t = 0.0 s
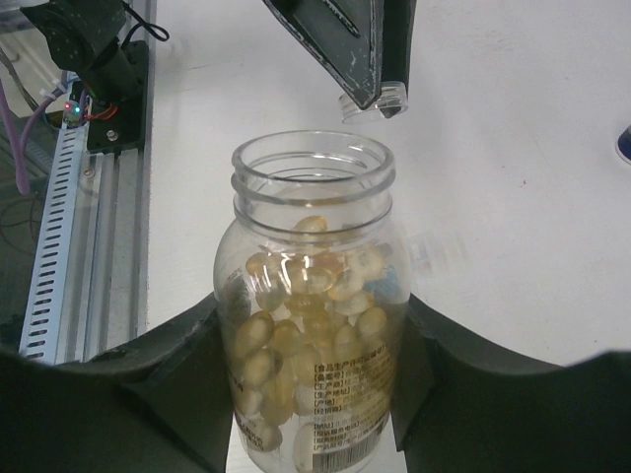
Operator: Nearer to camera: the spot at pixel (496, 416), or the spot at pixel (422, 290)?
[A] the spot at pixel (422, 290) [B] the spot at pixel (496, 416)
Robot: B
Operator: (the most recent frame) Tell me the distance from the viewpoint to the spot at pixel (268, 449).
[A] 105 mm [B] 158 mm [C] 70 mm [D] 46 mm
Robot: A
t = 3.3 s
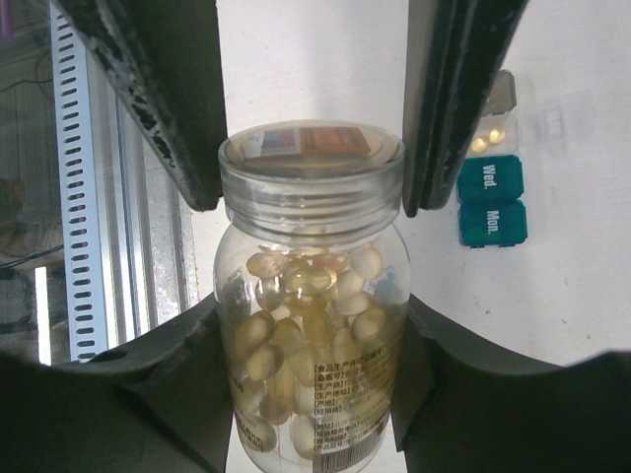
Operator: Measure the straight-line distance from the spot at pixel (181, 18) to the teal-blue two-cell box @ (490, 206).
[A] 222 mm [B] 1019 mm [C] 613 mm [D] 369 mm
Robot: A
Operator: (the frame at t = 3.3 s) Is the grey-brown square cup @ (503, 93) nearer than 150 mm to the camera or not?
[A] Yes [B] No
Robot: B
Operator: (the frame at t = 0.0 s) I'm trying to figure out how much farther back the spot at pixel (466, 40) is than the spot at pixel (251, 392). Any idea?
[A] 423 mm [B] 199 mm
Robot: A
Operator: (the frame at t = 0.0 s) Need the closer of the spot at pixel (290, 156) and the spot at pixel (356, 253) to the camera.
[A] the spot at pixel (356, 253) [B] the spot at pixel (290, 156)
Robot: A
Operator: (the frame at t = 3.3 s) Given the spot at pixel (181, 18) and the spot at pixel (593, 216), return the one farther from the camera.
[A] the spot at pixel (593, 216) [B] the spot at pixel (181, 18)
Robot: A
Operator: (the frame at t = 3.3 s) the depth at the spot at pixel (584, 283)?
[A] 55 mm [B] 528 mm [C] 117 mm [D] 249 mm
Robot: D
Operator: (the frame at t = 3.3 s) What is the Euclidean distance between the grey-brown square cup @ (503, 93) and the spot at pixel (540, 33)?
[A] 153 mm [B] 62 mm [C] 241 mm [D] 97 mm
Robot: B
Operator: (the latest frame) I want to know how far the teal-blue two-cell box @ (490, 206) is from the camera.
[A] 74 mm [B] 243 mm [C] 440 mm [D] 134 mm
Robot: B
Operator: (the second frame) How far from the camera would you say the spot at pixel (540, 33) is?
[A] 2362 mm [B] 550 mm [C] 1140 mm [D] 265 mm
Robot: D
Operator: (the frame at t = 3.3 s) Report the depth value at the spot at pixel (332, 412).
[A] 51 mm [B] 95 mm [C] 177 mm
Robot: B
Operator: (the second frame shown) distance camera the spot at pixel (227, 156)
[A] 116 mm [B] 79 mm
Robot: B
